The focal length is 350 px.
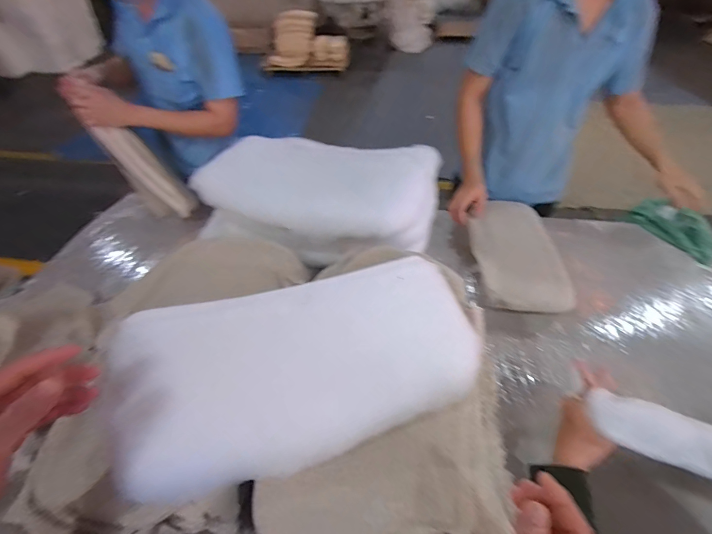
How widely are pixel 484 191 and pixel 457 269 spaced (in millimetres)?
254

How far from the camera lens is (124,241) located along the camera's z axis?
3.733 ft

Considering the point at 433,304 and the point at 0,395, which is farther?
the point at 433,304

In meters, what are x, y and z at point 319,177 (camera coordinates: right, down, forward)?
(-0.084, -0.205, 0.793)

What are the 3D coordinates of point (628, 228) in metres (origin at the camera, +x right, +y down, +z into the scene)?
(0.829, -0.116, 1.051)

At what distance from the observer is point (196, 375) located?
0.422 m

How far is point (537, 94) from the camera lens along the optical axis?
962 mm

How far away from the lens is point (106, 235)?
1.175m

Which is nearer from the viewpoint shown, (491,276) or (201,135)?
(491,276)

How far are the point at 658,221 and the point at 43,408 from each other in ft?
5.247

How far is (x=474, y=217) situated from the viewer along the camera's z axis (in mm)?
1112

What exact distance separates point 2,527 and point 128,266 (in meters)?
0.667

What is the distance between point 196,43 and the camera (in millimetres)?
973

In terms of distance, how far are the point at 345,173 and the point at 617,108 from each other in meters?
0.880

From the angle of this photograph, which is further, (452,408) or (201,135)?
(201,135)

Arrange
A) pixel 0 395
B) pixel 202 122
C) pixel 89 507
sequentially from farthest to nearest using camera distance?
pixel 202 122 → pixel 89 507 → pixel 0 395

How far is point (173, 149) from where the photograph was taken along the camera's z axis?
116.0 cm

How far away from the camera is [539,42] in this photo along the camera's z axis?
0.887 meters

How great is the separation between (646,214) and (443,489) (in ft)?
4.225

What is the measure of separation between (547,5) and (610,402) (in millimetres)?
905

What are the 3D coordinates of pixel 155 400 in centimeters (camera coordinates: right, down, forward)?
(-22.8, 15.2, 39.3)

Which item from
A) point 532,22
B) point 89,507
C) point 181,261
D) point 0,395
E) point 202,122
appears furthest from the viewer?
point 202,122

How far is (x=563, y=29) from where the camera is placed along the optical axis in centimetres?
85.3
